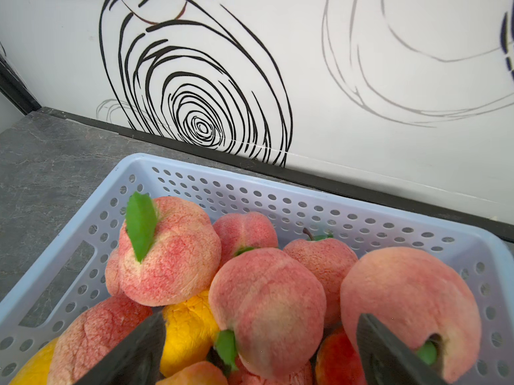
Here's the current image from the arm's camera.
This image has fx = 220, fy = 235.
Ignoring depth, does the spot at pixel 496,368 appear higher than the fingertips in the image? No.
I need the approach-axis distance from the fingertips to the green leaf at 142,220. The green leaf at 142,220: 4.2 cm.
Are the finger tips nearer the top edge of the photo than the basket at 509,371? Yes.
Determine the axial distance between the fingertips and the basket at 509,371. 1.2 cm.
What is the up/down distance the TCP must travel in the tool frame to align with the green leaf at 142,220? You need 2.2 cm up.
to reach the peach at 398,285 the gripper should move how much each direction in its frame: 6.9 cm right, 0.1 cm up and 2.0 cm forward, relative to the hand.
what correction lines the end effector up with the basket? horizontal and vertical Adjust 14.5 cm right and 5.5 cm down.
